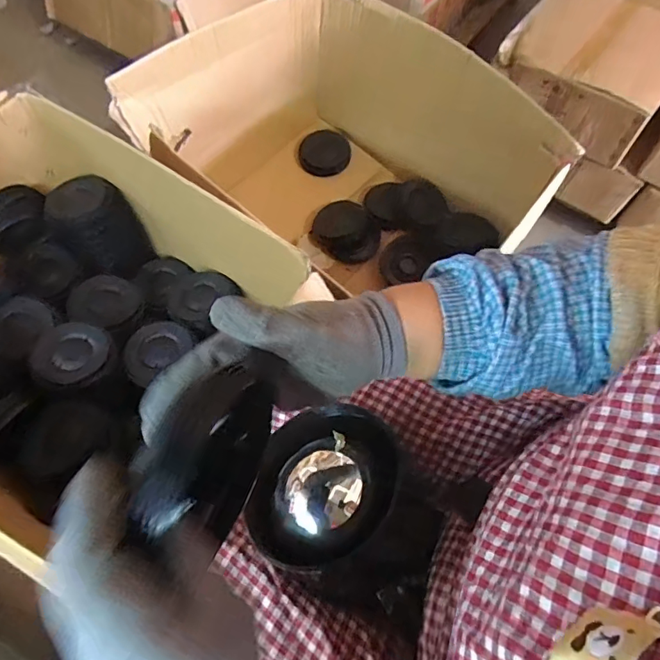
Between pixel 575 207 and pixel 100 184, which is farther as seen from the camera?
pixel 575 207

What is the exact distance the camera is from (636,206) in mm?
1389

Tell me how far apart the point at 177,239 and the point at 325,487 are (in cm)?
64.5

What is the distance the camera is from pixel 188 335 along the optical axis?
31.90 inches

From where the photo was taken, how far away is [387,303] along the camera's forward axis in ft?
1.02

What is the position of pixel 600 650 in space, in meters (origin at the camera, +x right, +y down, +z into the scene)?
(0.101, 0.120, 0.178)

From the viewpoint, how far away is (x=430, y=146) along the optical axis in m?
1.16

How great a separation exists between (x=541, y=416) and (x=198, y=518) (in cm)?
30.3

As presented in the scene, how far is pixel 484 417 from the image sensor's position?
1.359 ft

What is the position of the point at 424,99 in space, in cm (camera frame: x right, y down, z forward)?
(20.4, -49.9, 102.5)

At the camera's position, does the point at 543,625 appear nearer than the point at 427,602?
Yes

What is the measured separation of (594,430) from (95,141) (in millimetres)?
789

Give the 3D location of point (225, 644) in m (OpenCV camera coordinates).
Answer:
(-0.048, 0.143, 0.216)

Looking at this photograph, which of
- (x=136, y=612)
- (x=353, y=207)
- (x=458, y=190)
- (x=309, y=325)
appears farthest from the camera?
(x=458, y=190)

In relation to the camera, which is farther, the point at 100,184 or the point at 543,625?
the point at 100,184

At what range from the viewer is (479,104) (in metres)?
0.99

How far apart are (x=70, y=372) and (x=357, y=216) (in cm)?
66.3

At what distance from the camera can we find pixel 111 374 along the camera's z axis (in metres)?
0.74

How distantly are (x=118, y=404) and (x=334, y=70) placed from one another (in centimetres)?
79.6

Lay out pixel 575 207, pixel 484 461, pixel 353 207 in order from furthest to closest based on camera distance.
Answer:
pixel 575 207 → pixel 353 207 → pixel 484 461

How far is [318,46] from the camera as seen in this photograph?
3.144ft

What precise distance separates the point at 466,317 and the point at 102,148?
68.5cm

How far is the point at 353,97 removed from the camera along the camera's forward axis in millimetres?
1068
